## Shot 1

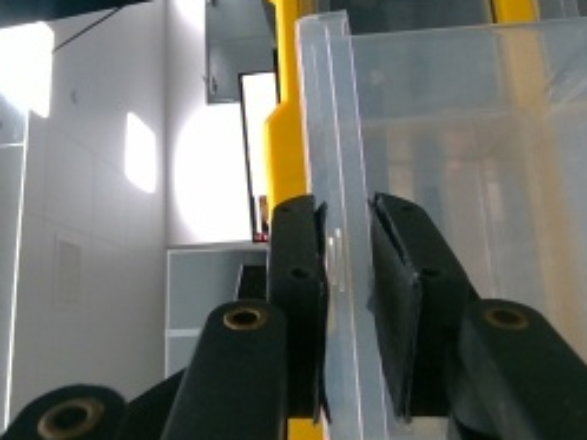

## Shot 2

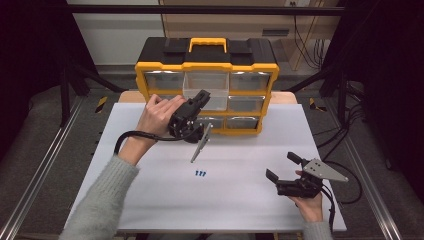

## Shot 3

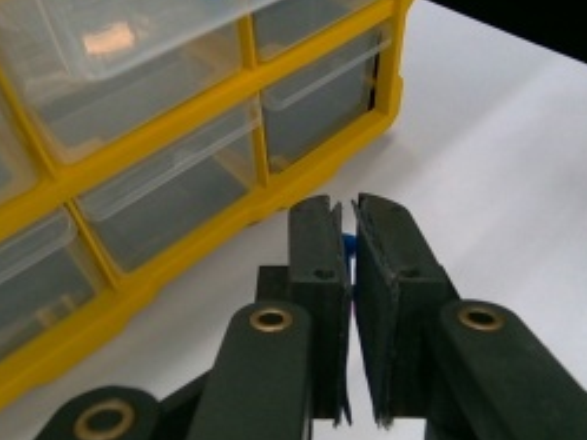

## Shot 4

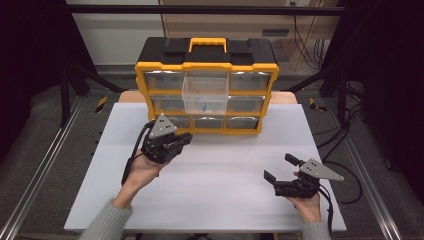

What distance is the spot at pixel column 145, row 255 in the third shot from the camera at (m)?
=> 0.31 meters
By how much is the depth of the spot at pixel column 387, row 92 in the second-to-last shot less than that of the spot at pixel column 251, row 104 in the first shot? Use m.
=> 1.38 meters
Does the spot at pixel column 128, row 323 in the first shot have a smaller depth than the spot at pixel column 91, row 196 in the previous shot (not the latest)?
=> nope
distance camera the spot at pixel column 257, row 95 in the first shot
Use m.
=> 1.76 meters
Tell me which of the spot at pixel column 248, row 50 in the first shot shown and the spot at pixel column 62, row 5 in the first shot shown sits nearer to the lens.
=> the spot at pixel column 62, row 5 in the first shot shown
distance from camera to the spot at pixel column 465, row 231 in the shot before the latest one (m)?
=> 0.36 meters
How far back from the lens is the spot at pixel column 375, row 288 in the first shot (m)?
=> 0.09 meters
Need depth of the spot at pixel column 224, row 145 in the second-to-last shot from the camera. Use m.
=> 0.29 meters
